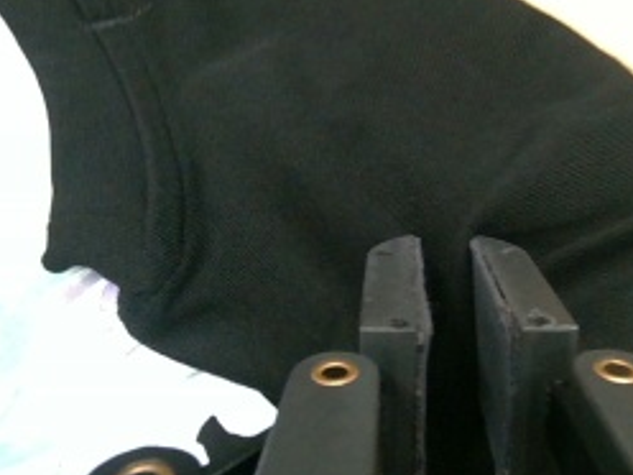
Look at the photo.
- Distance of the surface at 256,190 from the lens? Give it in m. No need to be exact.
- 0.14 metres
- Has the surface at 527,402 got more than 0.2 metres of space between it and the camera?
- no
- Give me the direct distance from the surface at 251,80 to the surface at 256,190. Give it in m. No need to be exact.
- 0.03 metres
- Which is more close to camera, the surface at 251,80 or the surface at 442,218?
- the surface at 442,218
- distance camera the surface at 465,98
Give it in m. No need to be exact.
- 0.15 metres
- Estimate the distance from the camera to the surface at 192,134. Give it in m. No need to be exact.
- 0.15 metres
